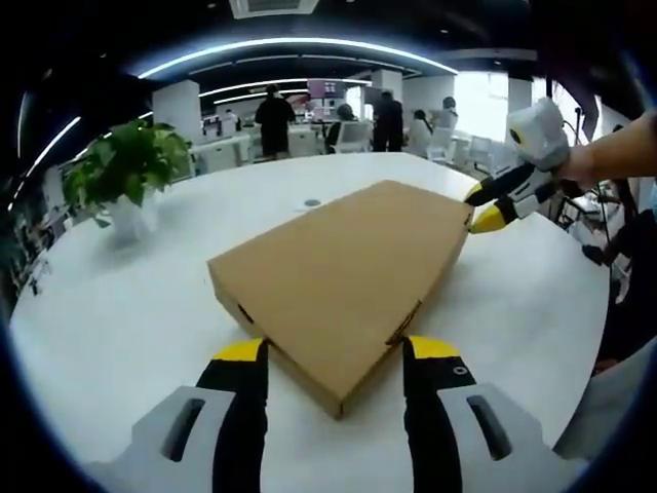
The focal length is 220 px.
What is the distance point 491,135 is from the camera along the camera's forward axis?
343.6 cm

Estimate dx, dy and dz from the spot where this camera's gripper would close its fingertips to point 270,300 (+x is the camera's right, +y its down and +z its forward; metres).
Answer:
(-0.039, -0.016, 0.004)

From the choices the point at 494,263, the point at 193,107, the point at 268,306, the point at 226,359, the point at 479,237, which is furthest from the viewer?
the point at 193,107

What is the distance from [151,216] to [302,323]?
0.56 metres

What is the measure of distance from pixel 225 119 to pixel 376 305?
19.173 ft

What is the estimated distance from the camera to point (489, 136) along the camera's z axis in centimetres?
349.1

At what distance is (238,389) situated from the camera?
0.06m

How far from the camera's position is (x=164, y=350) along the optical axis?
169mm

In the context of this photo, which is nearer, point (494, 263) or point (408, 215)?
point (408, 215)

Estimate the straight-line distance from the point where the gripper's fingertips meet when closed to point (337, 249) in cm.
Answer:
6.9

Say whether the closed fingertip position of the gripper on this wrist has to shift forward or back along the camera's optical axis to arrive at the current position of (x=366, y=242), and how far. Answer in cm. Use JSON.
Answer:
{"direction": "forward", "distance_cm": 5.8}

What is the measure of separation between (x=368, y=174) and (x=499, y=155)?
14.435ft

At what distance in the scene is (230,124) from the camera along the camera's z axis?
165.93 inches

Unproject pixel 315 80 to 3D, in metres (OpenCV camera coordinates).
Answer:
(-0.320, -2.475, 2.583)

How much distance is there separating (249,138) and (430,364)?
3134 mm

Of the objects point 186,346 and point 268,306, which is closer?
point 268,306

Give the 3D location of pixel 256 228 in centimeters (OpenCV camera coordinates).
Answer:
(-15.6, -3.1, 40.0)

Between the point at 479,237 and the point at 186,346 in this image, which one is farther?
the point at 479,237

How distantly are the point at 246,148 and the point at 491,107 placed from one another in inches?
200.12

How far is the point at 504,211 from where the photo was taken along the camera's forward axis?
0.20 metres

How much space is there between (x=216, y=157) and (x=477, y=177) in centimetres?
453.2

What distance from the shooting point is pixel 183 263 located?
30.7 centimetres

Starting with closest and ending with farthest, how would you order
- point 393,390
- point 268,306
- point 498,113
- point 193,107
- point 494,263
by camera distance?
1. point 268,306
2. point 393,390
3. point 494,263
4. point 498,113
5. point 193,107

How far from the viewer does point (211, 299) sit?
24.6 cm

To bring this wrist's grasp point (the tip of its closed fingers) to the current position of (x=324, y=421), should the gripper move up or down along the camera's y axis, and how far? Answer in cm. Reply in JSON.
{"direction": "down", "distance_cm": 9.3}

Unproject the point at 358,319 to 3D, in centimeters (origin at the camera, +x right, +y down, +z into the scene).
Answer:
(1.2, 4.2, 11.7)

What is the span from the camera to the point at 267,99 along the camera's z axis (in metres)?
2.16
